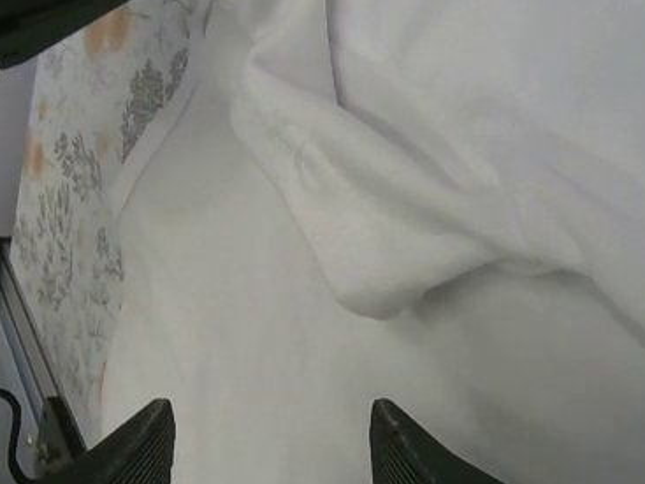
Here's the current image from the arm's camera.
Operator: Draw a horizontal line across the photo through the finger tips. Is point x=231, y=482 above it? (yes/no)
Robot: No
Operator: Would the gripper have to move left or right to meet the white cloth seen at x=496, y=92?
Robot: right
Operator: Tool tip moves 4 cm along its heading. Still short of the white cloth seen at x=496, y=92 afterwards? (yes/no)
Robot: Yes
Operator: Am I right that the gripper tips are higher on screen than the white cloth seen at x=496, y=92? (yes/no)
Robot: No
